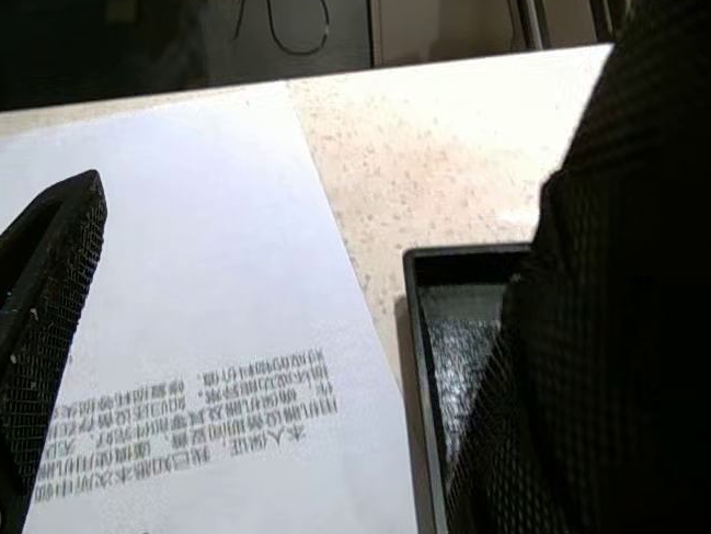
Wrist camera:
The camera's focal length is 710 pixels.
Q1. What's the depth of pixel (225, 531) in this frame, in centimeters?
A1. about 20.1 cm

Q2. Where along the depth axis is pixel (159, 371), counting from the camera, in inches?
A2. about 9.7 in

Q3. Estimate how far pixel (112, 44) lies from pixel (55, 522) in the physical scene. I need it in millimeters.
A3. about 341 mm

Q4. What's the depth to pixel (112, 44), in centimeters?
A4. about 45.4 cm

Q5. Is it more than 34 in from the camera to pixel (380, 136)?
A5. no

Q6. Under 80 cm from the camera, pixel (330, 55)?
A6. no

